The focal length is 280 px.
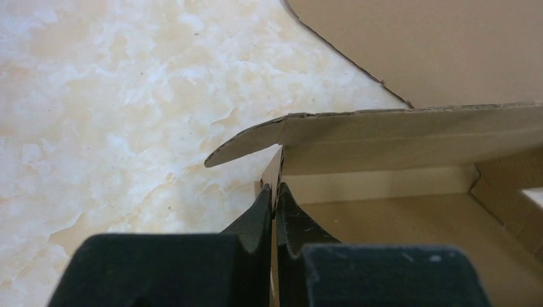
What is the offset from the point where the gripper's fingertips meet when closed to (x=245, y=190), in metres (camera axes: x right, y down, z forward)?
(-0.026, 0.012, 0.085)

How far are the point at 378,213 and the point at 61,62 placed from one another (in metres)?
0.309

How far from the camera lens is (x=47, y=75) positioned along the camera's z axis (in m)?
0.238

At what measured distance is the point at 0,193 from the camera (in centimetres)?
21.1

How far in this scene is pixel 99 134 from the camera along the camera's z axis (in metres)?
0.231

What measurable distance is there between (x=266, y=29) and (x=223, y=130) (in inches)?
4.50

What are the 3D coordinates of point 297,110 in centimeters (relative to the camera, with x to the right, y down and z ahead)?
(2.0, -4.0, 25.7)

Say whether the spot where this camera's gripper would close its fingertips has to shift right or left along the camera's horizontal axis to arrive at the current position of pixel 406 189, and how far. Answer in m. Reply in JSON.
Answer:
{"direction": "right", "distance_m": 0.118}

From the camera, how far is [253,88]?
25.8cm

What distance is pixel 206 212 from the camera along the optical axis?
22.6 cm

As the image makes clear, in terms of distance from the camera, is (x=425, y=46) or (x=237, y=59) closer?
(x=237, y=59)

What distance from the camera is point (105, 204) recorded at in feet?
0.715

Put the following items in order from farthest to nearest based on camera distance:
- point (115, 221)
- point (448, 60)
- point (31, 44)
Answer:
point (448, 60) → point (31, 44) → point (115, 221)

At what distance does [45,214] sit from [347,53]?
11.71 inches

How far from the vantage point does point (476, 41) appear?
0.991ft

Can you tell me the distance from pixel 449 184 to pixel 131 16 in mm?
336

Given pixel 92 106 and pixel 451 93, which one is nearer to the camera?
pixel 92 106

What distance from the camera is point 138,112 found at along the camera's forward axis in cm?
23.9

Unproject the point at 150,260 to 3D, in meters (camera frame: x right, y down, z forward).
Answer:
(-0.015, 0.012, 0.032)

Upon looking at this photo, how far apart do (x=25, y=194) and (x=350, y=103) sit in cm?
28.3

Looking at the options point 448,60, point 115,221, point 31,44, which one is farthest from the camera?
point 448,60

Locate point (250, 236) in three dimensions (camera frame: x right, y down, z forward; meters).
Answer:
(-0.007, 0.024, 0.080)

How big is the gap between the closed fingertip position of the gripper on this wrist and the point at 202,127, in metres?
0.121

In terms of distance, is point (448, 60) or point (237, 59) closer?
point (237, 59)

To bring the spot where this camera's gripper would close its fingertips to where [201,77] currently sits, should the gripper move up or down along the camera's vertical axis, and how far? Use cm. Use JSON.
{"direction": "up", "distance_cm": 8.9}

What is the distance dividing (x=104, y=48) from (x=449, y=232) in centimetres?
34.7

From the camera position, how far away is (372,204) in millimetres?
246
